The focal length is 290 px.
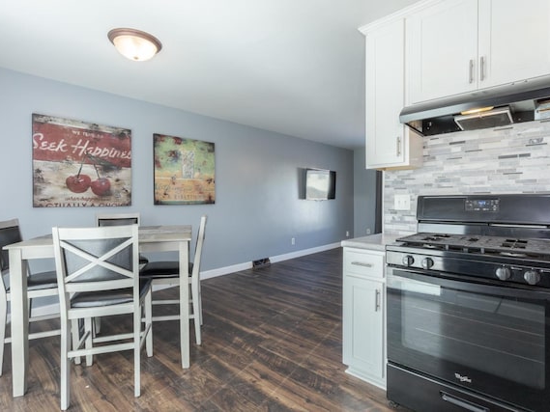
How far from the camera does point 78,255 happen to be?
1.74 m

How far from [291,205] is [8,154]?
4.16m

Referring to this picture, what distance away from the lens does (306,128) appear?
526cm

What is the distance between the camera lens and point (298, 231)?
19.7ft

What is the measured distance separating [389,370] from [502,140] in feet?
5.22

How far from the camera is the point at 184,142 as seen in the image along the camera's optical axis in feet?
13.6

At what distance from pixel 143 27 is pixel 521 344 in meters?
2.92

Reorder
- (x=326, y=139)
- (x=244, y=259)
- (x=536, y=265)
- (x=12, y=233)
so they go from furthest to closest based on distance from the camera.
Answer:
(x=326, y=139), (x=244, y=259), (x=12, y=233), (x=536, y=265)

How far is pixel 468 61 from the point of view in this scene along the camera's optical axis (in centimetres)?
171

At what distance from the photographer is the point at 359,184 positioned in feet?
24.7

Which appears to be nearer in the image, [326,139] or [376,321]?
[376,321]

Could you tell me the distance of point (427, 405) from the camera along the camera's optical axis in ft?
4.88

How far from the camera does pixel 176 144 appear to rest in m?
4.06

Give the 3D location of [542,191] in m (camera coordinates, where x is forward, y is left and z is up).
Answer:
(1.67, -1.58, 0.09)

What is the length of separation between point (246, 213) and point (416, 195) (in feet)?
10.5

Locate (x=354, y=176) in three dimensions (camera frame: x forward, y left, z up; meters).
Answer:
(7.59, -2.10, 0.79)

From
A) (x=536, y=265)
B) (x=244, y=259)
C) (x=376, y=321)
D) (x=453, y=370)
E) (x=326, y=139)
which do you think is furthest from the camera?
(x=326, y=139)

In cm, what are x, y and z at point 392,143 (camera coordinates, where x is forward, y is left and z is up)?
(200, -82, 44)

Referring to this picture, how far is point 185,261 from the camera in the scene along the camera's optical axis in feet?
7.00

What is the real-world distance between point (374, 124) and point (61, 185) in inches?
126

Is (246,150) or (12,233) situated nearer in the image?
(12,233)

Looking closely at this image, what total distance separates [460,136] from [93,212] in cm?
369

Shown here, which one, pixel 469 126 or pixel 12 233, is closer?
pixel 469 126
